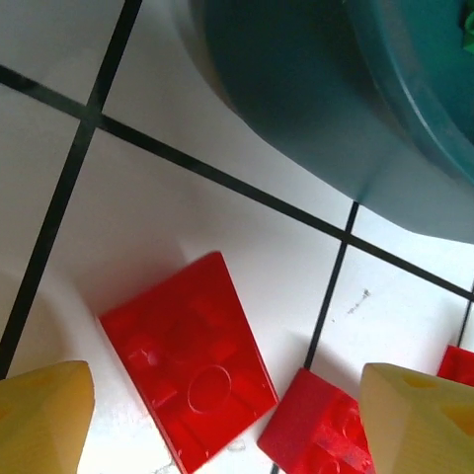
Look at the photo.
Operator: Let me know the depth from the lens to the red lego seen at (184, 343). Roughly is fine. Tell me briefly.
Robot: Around 4 inches.
